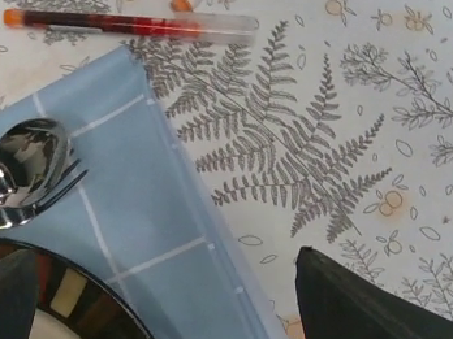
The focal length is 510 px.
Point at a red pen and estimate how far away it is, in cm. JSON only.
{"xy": [192, 26], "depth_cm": 27.1}
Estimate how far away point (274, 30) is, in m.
0.274
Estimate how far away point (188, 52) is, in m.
0.279
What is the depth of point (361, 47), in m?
0.267
